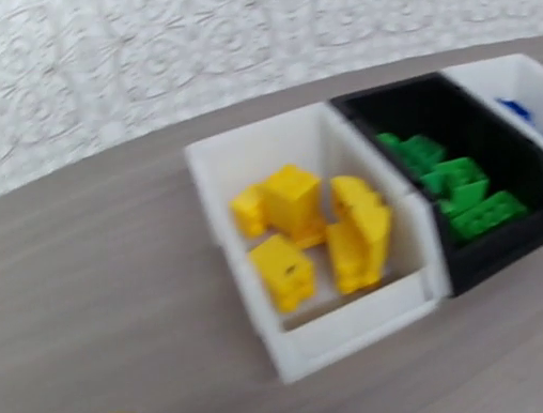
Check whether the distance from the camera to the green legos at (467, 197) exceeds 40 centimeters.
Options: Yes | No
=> No
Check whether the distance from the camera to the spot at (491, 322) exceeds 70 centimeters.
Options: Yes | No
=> No
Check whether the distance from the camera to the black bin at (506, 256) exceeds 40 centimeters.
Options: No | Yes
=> No
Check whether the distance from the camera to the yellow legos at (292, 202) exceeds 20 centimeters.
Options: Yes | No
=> Yes
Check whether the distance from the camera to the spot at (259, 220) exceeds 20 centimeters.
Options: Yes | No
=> Yes
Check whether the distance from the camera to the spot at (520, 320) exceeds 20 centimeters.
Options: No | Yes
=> Yes
